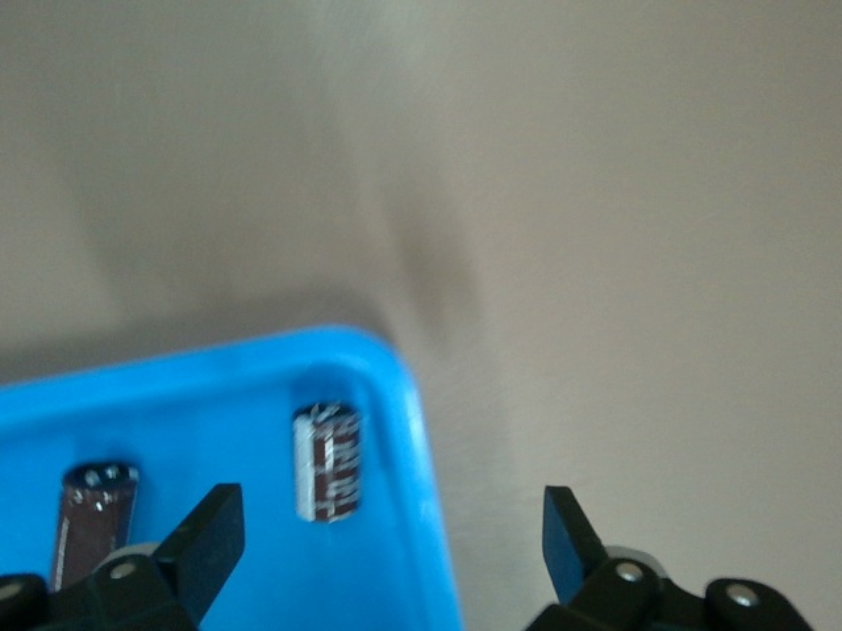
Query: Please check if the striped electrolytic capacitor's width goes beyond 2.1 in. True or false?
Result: false
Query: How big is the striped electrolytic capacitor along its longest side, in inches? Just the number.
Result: 1.9
